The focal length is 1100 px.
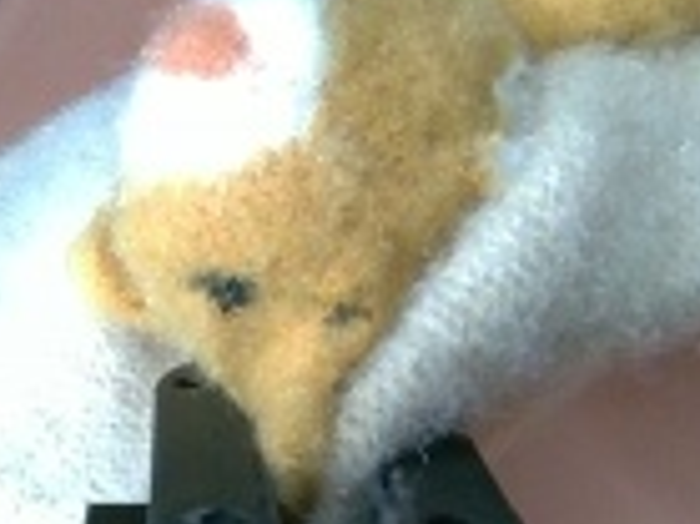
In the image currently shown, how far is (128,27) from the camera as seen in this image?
8.30 inches

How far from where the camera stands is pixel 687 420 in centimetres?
18.6

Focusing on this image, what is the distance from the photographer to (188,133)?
0.080 m

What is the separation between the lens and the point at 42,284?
0.109 metres

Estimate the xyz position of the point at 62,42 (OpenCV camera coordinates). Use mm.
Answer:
(-54, -41, 204)

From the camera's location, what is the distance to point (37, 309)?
10.8cm

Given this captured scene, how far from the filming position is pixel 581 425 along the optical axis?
196 mm

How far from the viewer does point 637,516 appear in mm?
185

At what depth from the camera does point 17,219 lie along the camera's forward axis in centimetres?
11.9

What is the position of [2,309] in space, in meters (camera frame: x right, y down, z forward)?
(-0.037, 0.005, 0.113)

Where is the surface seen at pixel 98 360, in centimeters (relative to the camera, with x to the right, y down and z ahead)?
(-2.5, 1.0, 10.4)

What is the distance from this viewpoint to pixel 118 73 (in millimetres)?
214
